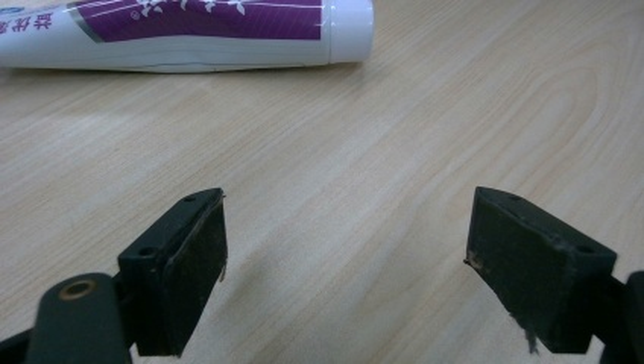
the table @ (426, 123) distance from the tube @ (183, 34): 11.8 cm
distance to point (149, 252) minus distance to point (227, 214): -6.2 cm
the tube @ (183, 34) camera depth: 14.7 cm
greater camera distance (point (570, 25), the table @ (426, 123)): point (570, 25)
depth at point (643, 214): 13.4 cm
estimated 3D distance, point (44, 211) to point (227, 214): 7.0 cm
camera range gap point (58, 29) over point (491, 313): 2.8 cm
